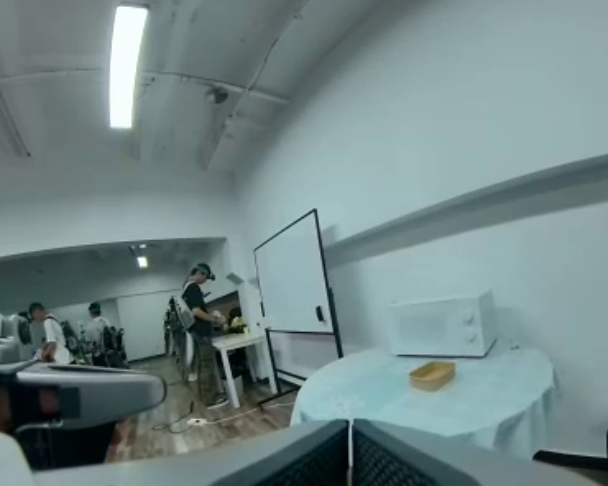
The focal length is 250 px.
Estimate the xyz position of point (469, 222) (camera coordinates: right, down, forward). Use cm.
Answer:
(83.2, -14.2, 111.6)

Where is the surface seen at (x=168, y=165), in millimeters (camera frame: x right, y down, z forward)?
(-1829, -1092, 3335)

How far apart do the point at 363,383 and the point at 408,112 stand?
1.407m

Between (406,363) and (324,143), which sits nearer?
(406,363)

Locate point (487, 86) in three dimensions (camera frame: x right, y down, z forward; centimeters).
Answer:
(78.4, -78.8, 91.4)

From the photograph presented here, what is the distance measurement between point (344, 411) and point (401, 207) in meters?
1.082

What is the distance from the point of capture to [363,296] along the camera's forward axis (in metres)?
1.729

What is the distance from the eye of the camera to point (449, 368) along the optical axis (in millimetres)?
667

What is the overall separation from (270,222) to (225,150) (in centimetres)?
124.8

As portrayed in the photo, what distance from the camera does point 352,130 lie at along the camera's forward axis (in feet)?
5.471

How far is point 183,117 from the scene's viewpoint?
2675 mm

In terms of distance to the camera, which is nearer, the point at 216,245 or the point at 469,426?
the point at 469,426

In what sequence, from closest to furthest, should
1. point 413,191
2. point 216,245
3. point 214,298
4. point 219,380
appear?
point 413,191, point 219,380, point 216,245, point 214,298

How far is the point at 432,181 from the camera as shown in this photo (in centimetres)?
115.8

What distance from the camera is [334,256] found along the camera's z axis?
2.027 meters

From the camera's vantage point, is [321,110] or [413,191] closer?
[413,191]

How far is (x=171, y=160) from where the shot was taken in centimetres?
337.5

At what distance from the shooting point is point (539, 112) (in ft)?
2.372

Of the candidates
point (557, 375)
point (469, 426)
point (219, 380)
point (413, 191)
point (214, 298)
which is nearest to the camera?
point (469, 426)

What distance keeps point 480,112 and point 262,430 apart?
2599mm

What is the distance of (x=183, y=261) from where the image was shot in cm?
582.8

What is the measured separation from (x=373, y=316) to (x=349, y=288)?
1.025 ft

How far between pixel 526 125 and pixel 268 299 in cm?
231.7
